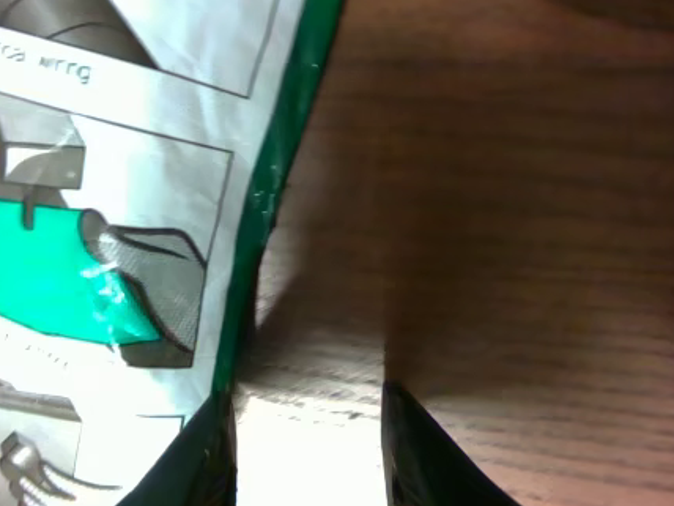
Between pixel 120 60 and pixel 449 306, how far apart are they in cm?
7.4

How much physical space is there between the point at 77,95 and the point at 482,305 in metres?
0.08

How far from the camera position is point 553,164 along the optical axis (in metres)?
0.09

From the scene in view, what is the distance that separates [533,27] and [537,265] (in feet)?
0.13

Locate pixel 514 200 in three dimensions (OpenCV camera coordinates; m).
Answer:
(0.030, -0.009, 0.091)

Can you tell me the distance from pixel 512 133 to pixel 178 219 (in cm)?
6.1

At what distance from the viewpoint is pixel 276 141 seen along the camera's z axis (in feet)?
0.31

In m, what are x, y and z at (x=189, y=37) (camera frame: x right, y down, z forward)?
(-0.025, -0.037, 0.086)

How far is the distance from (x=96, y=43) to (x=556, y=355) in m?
0.10

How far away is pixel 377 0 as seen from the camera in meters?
0.09

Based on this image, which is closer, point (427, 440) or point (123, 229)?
point (427, 440)

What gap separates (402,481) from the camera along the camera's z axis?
0.257 feet

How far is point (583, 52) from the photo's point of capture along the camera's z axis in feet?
0.28

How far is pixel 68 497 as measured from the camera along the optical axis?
108 millimetres

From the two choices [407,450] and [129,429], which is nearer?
[407,450]

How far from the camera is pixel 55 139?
0.09 meters

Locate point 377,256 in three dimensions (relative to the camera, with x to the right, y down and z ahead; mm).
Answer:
(7, 1, 96)

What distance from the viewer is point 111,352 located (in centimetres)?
9.9

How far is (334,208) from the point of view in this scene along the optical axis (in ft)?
0.31

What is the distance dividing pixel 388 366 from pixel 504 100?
2.07 inches
